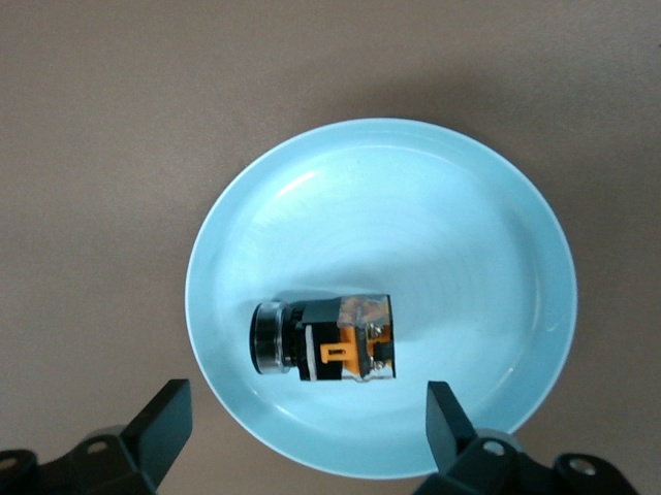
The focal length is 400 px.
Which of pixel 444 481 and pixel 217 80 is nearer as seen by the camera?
pixel 444 481

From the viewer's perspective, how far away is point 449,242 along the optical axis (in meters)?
0.194

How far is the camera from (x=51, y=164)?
20.3 cm

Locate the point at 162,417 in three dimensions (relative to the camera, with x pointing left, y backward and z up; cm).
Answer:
(5.4, -12.6, -5.2)

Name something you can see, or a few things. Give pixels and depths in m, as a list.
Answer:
- pale blue plate (495, 217): 0.186 m
- orange switch (326, 350): 0.177 m

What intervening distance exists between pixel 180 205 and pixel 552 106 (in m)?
0.185

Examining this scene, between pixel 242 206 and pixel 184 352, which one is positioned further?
pixel 184 352

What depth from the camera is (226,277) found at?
0.203 metres

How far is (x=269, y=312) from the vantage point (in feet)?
0.626

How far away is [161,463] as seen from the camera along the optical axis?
12.5 centimetres

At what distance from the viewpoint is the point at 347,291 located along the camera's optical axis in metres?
0.205

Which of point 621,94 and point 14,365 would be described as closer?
point 621,94

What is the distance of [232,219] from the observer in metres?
0.192

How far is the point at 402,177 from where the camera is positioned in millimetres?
185

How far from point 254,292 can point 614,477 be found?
159 mm

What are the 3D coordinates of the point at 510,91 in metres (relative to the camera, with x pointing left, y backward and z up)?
(-0.081, -0.181, 0.073)

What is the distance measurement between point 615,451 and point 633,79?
0.198m

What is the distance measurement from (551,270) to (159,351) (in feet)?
0.691
